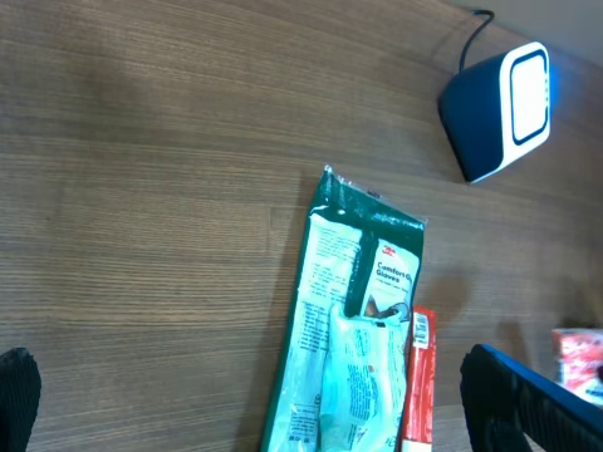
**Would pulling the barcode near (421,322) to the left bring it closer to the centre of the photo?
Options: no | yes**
yes

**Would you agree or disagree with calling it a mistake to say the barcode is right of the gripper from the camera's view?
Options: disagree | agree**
disagree

